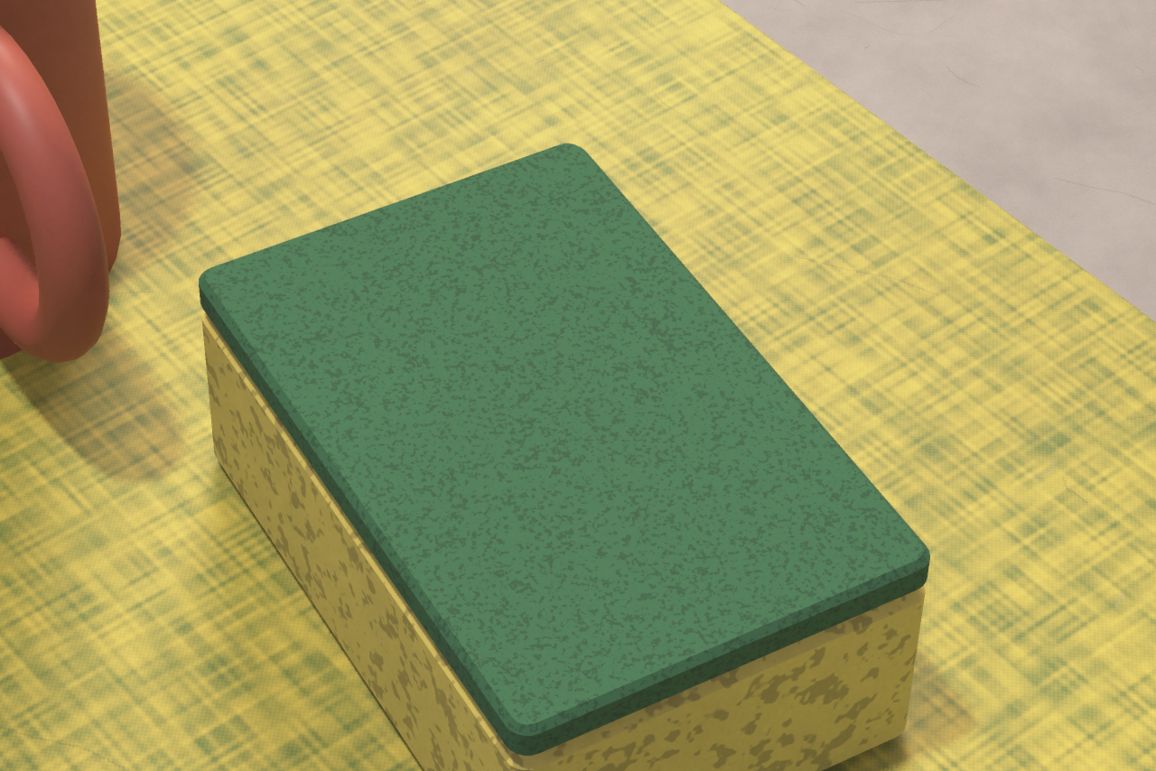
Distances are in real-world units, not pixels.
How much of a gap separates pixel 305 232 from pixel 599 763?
141 millimetres

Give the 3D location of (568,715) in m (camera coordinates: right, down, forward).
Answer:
(-0.001, 0.042, 0.393)

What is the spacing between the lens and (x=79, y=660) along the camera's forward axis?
17.61 inches

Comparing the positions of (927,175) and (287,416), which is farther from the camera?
(927,175)

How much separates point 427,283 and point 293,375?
0.03 m

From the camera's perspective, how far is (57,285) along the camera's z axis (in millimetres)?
438

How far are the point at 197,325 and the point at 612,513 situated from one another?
10.7cm

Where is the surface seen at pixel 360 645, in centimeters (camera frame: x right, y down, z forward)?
(-3.1, 3.7, 43.9)

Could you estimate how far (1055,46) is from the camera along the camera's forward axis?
60.68 inches

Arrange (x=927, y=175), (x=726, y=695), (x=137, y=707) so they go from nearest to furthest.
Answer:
(x=726, y=695) → (x=137, y=707) → (x=927, y=175)

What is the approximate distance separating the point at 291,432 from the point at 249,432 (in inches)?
0.81

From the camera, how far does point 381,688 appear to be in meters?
0.44

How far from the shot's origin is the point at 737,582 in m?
0.41

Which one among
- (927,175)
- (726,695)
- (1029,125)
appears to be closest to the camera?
(726,695)

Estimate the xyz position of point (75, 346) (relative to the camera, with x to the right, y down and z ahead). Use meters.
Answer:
(-0.073, -0.006, 0.450)

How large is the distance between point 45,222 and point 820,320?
0.13m

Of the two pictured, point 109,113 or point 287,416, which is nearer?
point 287,416

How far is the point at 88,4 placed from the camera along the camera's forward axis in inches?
18.61

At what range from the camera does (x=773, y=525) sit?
0.42 metres

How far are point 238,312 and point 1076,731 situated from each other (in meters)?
0.13

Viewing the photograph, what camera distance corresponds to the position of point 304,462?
43.4 centimetres

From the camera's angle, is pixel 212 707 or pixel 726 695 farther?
pixel 212 707

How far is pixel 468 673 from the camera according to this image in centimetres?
39.9
